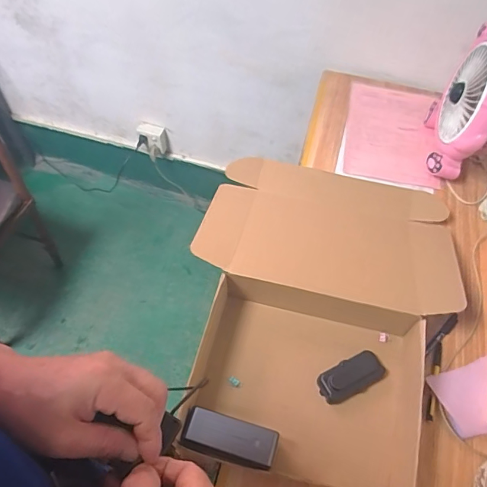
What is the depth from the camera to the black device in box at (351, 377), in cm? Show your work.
Edge pixels: (319, 393), (381, 362)
Real size across the view ≈ 11.3 cm
Size in pixels = √((381 − 319)² + (393 − 362)²) = 69 px
Focal length ≈ 420 px
Distance from the camera = focal length × real size / size in pixels = 420 × 11.3 / 69 = 68.8 cm
